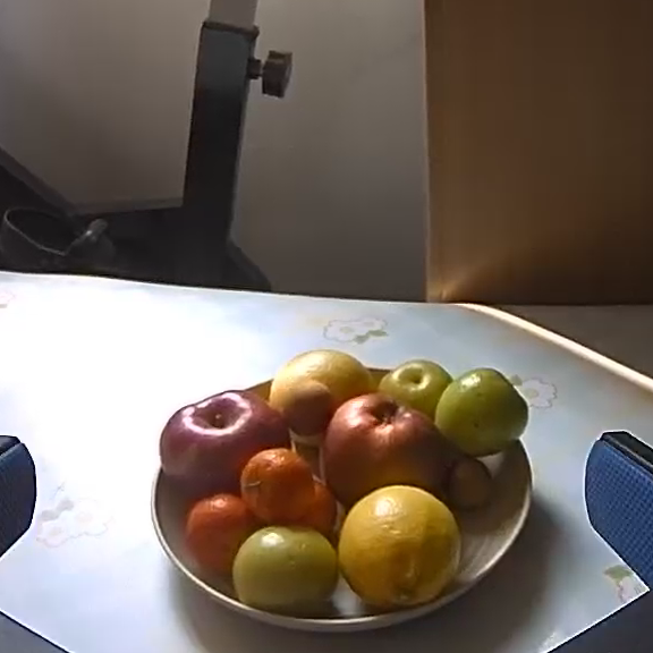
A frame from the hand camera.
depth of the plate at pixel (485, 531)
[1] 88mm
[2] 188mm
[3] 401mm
3
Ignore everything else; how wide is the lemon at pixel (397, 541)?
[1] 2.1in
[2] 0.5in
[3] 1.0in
1
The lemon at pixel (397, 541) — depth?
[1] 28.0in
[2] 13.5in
2
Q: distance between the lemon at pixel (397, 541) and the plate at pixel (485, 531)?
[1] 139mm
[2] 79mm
2
